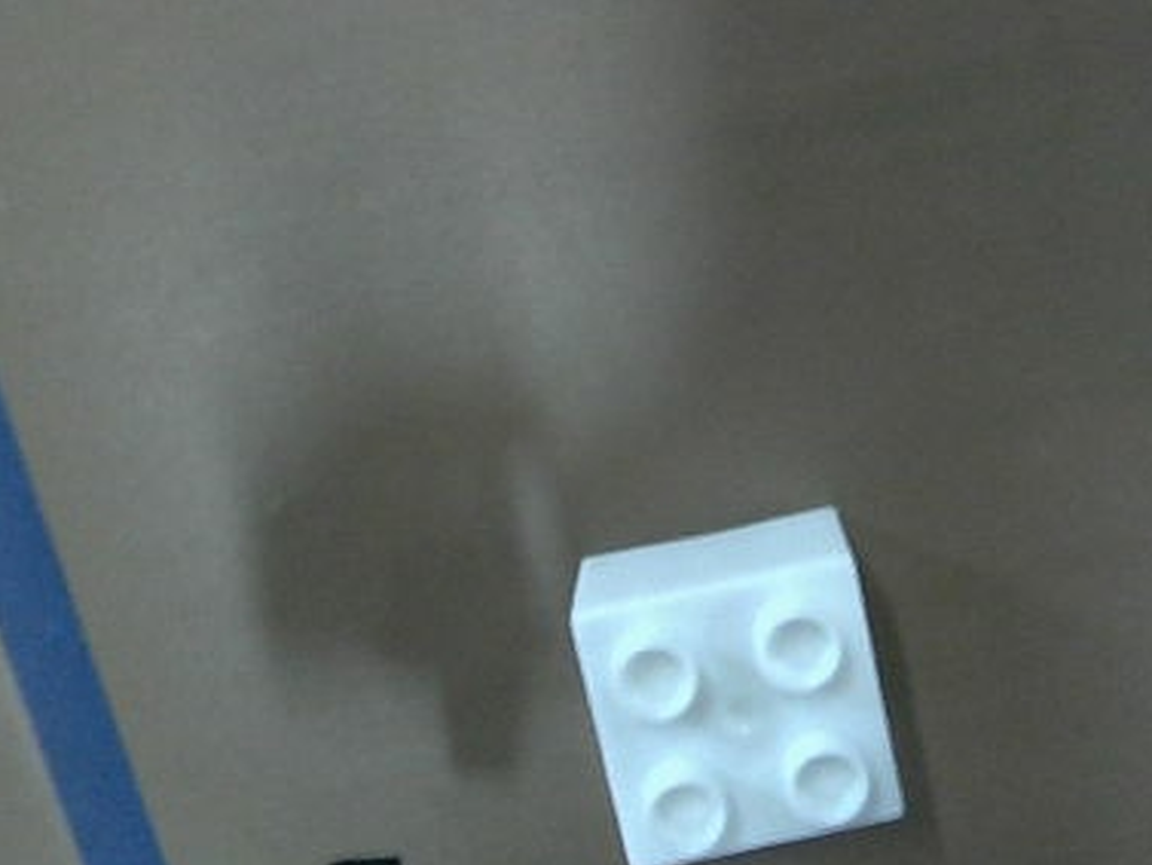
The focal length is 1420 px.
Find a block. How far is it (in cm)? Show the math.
Location: (722, 646)
Opposite edges: (701, 537), (766, 845)
Size in pixels = sqrt((766 - 701)^2 + (845 - 537)^2) = 315 px
True size: about 3.6 cm
Distance = focal length * true size / size in pixels = 1420 * 3.6 / 315 = 16.2 cm
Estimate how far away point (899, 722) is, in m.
0.181
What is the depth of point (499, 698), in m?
0.179
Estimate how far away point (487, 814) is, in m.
0.182
